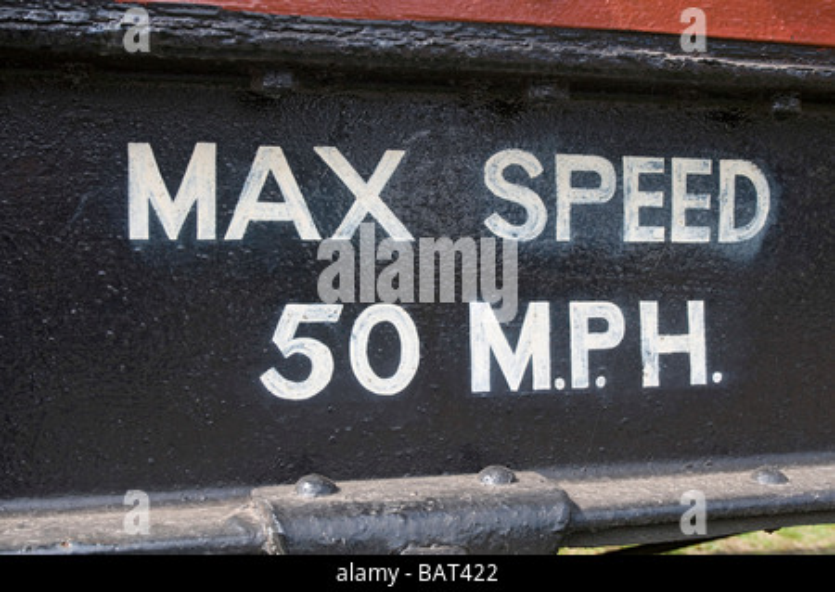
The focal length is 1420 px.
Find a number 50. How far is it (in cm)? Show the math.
Pixel: (355, 349)
Edges: (262, 375), (418, 344)
Span in the image = √((418 - 262)² + (375 - 344)²) = 159 px
Physical span ≈ 13.2 cm
Distance = focal length × physical span / span in the image = 1420 × 13.2 / 159 = 117.9 cm
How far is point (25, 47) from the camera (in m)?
1.064
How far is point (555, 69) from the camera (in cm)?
117.3
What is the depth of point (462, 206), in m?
1.209
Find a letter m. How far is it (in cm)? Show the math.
Pixel: (162, 197)
Edges: (128, 193), (214, 193)
Span in the image = 214 - 128 = 86 px
Physical span ≈ 6.9 cm
Distance = focal length × physical span / span in the image = 1420 × 6.9 / 86 = 113.9 cm
